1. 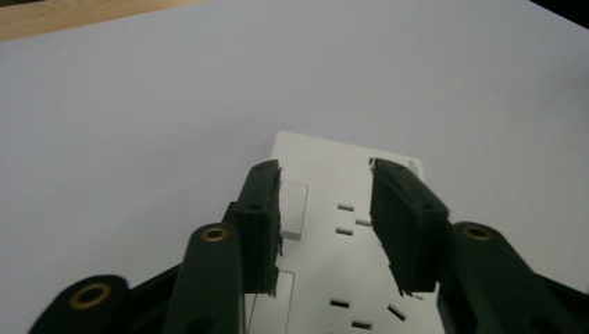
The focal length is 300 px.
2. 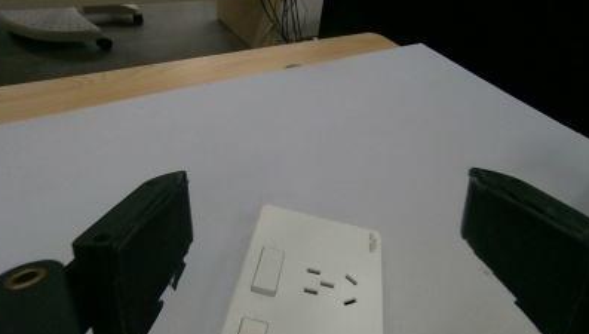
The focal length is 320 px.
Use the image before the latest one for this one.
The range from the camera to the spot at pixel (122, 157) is 0.177 m.
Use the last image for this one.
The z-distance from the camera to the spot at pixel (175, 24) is 1.849 m.
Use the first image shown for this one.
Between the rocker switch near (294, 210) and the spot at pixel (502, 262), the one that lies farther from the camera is the rocker switch near (294, 210).
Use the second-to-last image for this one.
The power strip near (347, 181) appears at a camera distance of 0.156 m.
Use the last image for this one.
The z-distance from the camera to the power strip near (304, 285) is 0.187 m.
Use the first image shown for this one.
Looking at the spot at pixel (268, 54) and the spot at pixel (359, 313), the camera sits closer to the spot at pixel (359, 313).
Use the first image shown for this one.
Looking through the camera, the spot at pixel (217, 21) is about 0.273 m away.
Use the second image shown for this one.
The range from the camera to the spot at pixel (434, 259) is 0.245 m.
